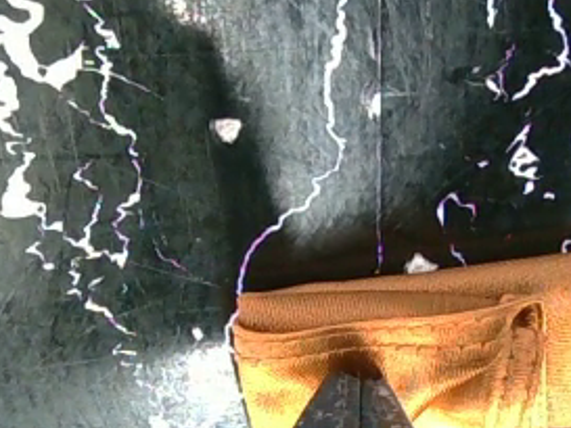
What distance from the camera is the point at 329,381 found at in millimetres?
139

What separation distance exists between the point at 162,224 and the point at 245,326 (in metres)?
0.025

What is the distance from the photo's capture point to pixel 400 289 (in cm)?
16.0

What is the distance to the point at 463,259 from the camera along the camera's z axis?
166 mm

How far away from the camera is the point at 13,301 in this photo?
148 mm

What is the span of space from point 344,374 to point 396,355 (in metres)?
0.011

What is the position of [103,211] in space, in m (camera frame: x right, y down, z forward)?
(-0.031, 0.000, 0.147)

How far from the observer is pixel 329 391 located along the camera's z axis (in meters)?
0.132

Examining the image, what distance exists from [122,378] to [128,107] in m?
0.052

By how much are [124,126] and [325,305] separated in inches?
1.92

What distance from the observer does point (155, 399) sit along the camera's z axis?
0.160 metres

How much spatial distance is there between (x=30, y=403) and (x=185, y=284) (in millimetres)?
36

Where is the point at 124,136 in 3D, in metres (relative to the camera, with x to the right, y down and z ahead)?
(-0.027, -0.013, 0.143)

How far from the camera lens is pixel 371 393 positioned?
0.435 feet

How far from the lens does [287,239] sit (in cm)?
15.6

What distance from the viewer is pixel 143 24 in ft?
0.455

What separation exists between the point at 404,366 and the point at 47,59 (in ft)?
0.275

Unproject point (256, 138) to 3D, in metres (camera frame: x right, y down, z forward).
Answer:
(-0.005, -0.013, 0.149)
